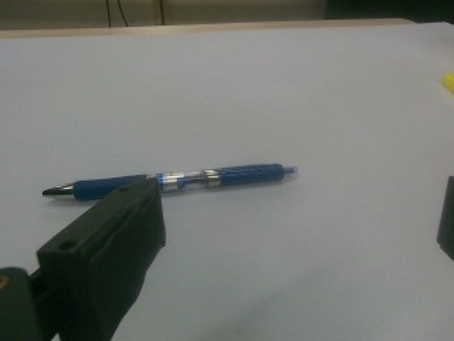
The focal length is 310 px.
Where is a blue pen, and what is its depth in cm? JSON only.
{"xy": [85, 189], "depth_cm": 17.4}
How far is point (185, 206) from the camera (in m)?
0.185
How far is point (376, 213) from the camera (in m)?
0.201
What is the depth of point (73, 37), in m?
0.347
